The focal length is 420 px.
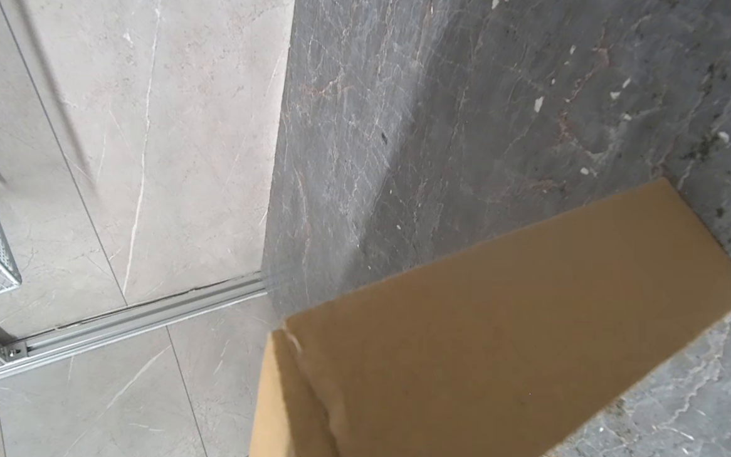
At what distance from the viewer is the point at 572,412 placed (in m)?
0.095

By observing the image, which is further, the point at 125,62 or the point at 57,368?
the point at 57,368

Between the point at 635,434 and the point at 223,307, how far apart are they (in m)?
0.760

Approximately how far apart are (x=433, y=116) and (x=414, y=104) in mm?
21

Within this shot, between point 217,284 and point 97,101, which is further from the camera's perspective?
point 217,284

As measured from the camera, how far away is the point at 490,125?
23.7cm

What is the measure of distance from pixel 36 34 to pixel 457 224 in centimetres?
37.9

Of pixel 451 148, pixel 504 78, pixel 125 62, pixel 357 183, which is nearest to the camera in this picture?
pixel 504 78

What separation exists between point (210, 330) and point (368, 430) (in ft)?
2.583

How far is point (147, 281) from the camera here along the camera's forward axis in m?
0.723

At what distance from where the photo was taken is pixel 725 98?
14.3 centimetres

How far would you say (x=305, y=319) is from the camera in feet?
0.302

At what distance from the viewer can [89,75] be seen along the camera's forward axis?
0.427 m

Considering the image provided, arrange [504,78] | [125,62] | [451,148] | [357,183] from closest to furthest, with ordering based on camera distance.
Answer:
[504,78] → [451,148] → [357,183] → [125,62]

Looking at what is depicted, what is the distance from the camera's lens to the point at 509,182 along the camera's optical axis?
0.761 feet

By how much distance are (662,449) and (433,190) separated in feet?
0.613

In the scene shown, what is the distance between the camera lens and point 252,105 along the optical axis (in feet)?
1.741

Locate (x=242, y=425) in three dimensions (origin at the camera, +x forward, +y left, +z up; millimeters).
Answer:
(720, 214, -325)

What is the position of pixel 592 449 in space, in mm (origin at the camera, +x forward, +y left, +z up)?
(214, -125, -114)

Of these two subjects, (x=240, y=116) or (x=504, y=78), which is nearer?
(x=504, y=78)

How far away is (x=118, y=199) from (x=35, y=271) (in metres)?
0.165

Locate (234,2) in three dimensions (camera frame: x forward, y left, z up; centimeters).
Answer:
(43.0, 12.2, 19.7)

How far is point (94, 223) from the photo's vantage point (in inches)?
22.47
